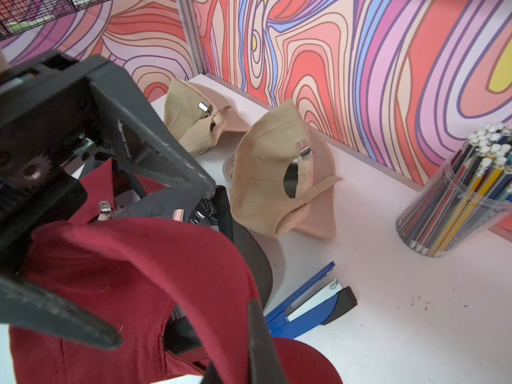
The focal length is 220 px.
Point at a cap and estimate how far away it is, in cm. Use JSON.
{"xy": [271, 209], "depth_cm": 33.1}
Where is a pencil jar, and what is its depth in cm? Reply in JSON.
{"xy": [461, 202], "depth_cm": 27.4}
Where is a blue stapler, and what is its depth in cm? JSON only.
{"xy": [334, 299], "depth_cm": 31.8}
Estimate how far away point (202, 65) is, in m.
0.791
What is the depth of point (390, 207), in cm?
42.2
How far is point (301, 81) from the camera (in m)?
0.546
